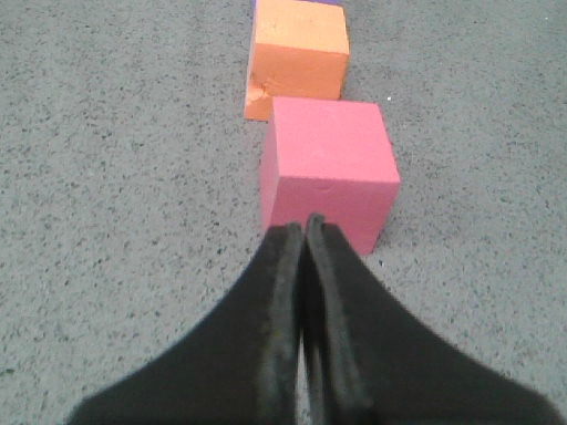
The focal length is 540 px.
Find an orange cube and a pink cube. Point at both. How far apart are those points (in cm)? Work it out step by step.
Orange cube: pixel (299, 51), depth ~ 32.7 cm
Pink cube: pixel (329, 165), depth ~ 25.8 cm
Offset across the image ~ 6.6 cm
Depth offset = 32.7 - 25.8 = 6.9 cm
Straight-line distance = sqrt(offset across the image**2 + depth offset**2) = sqrt(6.6**2 + 6.9**2) = 9.5 cm
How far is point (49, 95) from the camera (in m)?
0.350
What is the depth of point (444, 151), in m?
0.374
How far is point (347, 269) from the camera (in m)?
0.095
